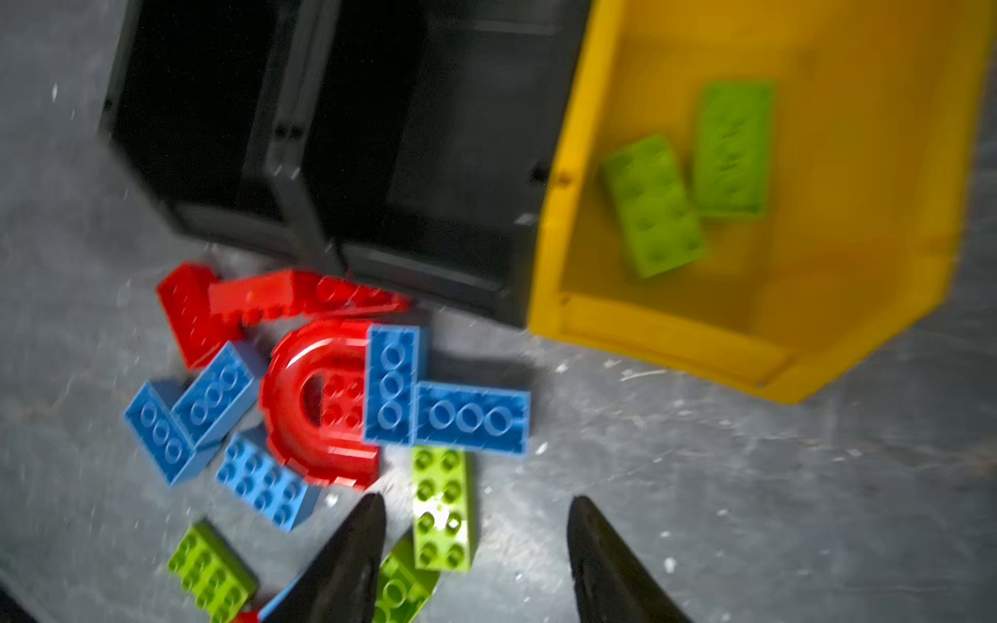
(1) Up or down, going by the wrist camera, to point the end effector at the lime green brick at pixel (209, 569)?
Solution: Down.
(2) Sideways distance, fingertips to the yellow bin at pixel (811, 282)?
Solution: Right by 14.1 centimeters.
(3) How far is the blue brick at pixel (469, 418) displaced sideways from the gripper fingers?
Solution: Left by 0.3 centimeters.
(4) Tell me which way, left or right, the TCP should go for the lime green brick at pixel (209, 569).
Solution: Left.
(5) How much more forward travel do the fingers need to be level with the blue brick at pixel (469, 418)?
Solution: 8.7 centimeters.
